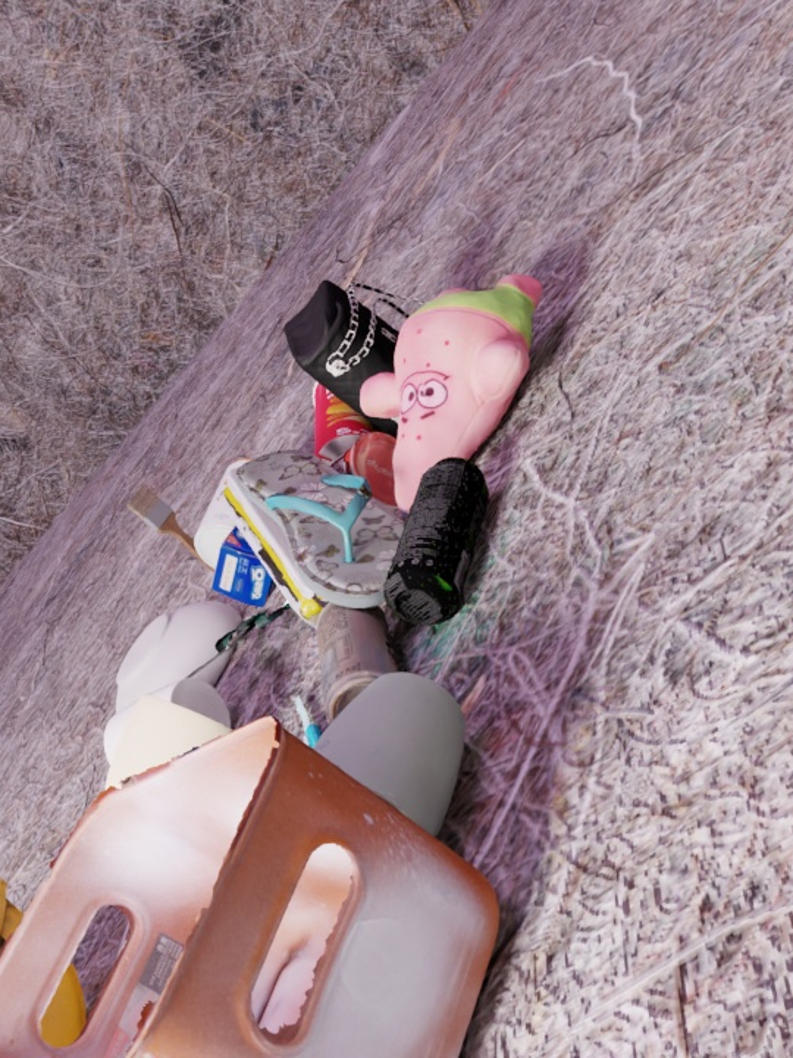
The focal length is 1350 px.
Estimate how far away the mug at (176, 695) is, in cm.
119.7
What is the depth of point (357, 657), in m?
0.912
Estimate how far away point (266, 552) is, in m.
1.097
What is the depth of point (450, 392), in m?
1.053
